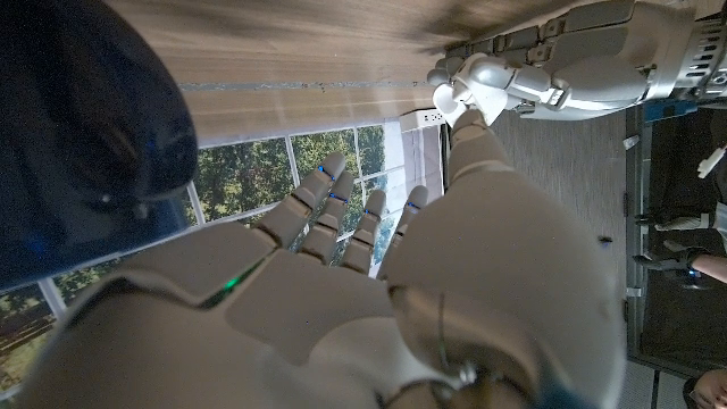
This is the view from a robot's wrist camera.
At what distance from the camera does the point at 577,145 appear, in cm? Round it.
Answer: 150
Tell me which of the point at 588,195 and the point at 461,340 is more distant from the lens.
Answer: point at 588,195
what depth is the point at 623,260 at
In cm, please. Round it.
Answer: 151
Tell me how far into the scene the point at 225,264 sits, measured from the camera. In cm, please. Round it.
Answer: 7
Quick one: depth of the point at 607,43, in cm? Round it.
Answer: 20
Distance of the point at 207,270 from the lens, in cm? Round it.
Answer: 6
